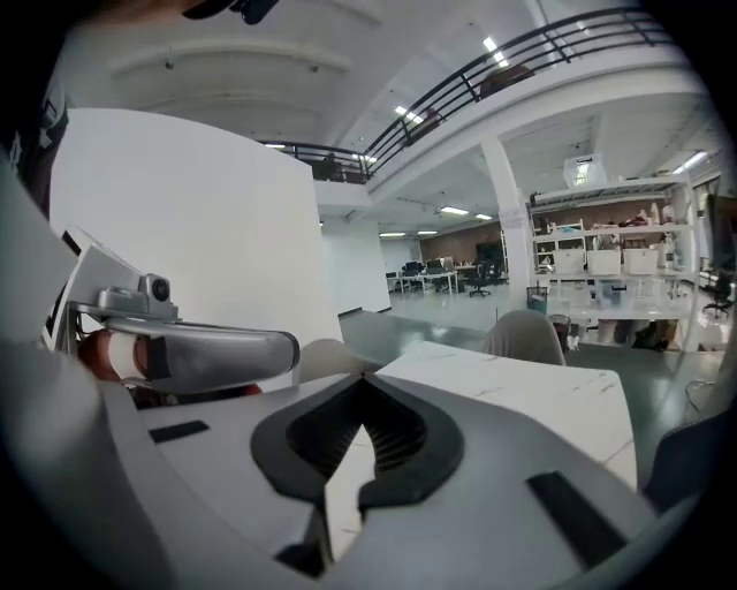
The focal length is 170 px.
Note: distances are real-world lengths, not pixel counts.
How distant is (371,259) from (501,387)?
4.670 m

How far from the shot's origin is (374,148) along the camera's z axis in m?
3.508

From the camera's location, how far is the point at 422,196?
371.7cm

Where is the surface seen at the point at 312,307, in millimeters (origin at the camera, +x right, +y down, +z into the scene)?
(-418, 119, 1268)

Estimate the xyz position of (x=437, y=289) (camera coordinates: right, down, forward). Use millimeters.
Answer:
(2615, -58, 6298)

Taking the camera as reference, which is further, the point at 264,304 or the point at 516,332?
the point at 264,304

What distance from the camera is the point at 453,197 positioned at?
388.3 centimetres

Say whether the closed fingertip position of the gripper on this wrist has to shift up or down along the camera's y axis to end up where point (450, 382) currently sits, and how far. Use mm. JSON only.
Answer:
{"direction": "down", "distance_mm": 211}

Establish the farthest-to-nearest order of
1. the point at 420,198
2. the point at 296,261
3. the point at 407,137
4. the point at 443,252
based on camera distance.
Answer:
the point at 443,252 > the point at 420,198 > the point at 407,137 > the point at 296,261

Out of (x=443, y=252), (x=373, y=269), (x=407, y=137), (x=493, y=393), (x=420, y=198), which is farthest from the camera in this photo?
(x=443, y=252)

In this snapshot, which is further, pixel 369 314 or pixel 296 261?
pixel 369 314

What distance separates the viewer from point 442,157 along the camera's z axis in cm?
190.5

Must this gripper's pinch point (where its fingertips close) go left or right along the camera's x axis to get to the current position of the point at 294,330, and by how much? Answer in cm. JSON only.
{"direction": "left", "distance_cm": 51.7}

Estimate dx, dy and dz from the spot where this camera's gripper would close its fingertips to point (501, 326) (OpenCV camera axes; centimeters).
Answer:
(64.7, 11.7, 59.6)

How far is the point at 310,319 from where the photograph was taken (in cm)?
124.7

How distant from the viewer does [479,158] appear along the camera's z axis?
195.0 cm

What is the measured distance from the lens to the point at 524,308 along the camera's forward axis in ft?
4.973

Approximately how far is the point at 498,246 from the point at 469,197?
2.608 meters

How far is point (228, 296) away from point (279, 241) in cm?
48.6

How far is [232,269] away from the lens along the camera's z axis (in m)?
0.852

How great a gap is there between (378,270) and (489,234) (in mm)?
4409

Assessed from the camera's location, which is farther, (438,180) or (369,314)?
(369,314)

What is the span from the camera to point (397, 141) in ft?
8.566

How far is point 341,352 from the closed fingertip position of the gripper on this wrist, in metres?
0.778

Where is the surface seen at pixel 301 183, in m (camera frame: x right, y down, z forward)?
(-0.538, -0.865, 1.211)

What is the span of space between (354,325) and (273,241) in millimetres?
2819

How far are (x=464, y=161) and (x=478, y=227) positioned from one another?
14.859ft
